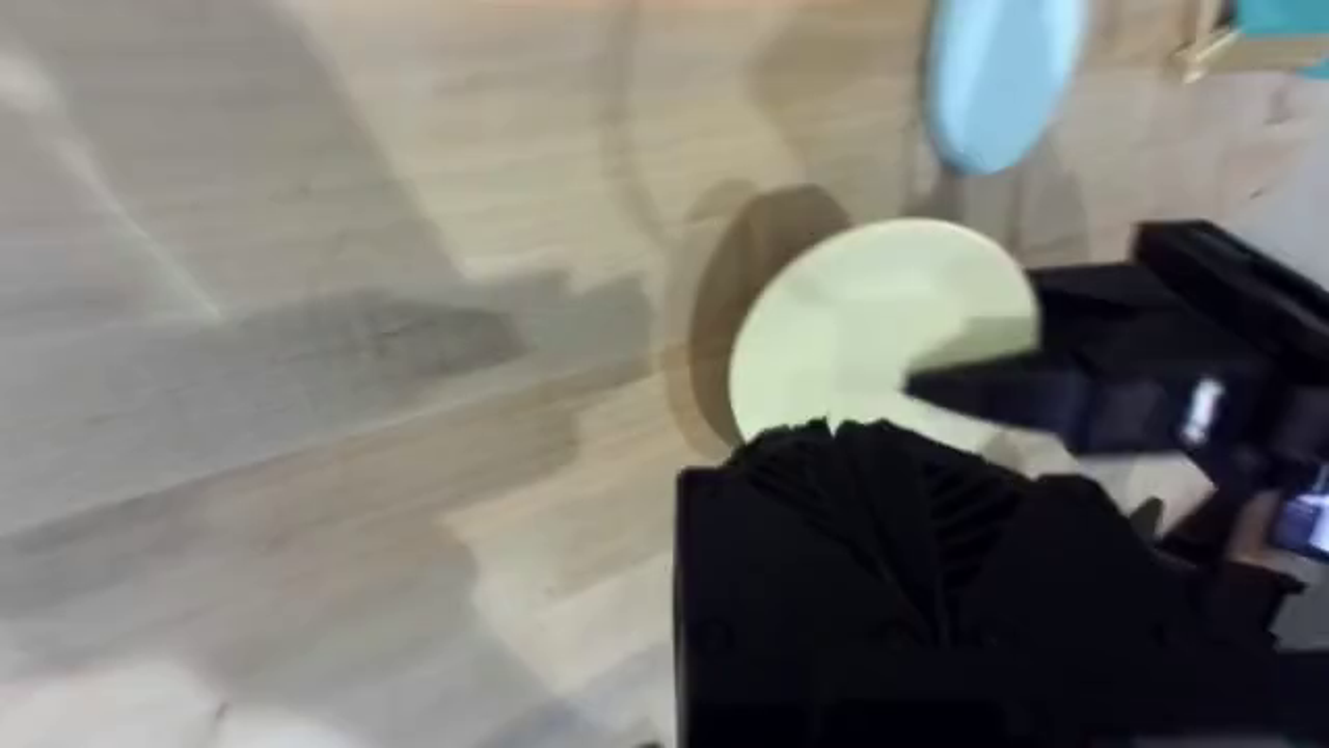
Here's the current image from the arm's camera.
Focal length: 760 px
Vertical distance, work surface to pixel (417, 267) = 0 centimetres
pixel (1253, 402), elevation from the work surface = 15 centimetres
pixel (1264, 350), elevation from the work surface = 14 centimetres
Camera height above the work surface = 21 centimetres
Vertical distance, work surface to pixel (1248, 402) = 15 centimetres
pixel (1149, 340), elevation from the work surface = 11 centimetres
